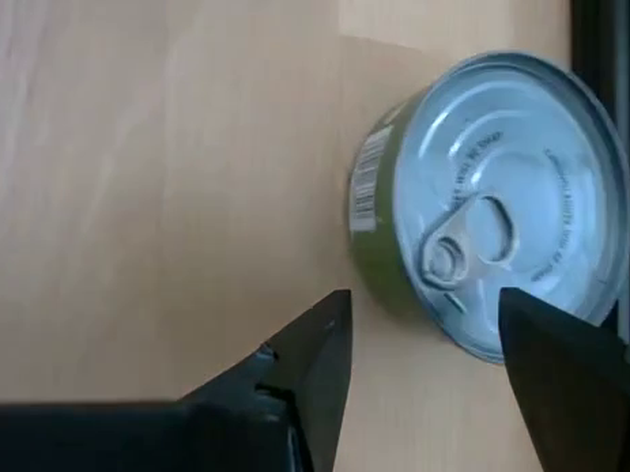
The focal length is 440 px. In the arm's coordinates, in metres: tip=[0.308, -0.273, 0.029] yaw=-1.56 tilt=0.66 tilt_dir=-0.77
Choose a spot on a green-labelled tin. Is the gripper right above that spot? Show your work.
Green-labelled tin: pixel (491, 195)
Where the gripper would land: (405, 310)
Offset right in the image: about 0.023 m
Offset up in the image: about 0.032 m
Image right, in the arm's axes = (cos(yaw), sin(yaw)) = (cos(-1.56), sin(-1.56)) = (0.011, -1.000)
Image up, in the arm's axes = (-sin(yaw), cos(yaw)) = (1.000, 0.011)
Move = offset right * image right + offset up * image up = 0.023 * (0.011, -1.000) + 0.032 * (1.000, 0.011) = (0.032, -0.023) m
Goal = tip + move = (0.308, -0.273) + (0.032, -0.023) = (0.340, -0.296) m
Distance to move = sqrt(0.032^2 + (-0.023)^2) = 0.039 m
Lined up (within 0.02 m)? 0.039 >= 0.02, so no
